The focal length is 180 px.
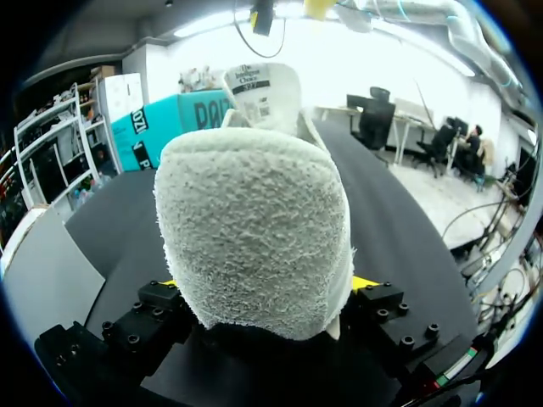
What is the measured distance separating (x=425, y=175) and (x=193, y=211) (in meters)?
3.152

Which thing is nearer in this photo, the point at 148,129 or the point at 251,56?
the point at 148,129

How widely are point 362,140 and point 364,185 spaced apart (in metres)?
2.172

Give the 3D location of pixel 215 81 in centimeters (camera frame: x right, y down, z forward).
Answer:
(-100.7, -224.3, 246.8)

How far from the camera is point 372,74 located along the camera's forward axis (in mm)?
2036

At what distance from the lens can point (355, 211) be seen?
197 millimetres

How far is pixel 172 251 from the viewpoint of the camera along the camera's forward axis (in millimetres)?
53

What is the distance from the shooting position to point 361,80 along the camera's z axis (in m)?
2.159

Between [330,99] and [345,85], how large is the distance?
0.394 meters

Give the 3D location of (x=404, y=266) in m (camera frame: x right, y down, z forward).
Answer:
(0.121, 0.054, 0.127)

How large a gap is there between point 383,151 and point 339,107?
1.179 meters

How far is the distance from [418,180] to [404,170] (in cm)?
28.5

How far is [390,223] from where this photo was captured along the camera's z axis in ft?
0.580

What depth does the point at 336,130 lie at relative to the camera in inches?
23.67

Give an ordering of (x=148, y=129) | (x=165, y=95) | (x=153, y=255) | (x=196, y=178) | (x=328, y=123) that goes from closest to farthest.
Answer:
(x=196, y=178)
(x=153, y=255)
(x=148, y=129)
(x=328, y=123)
(x=165, y=95)

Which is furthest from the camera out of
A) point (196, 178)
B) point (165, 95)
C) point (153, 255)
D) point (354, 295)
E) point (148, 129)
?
point (165, 95)

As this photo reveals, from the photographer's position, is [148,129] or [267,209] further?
[148,129]

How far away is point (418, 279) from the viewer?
0.369ft

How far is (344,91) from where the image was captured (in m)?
2.326

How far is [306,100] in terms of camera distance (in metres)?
2.515

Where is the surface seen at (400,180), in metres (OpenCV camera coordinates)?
(1.644, -0.369, 1.880)

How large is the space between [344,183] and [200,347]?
0.265 meters

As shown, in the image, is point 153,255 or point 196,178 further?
point 153,255
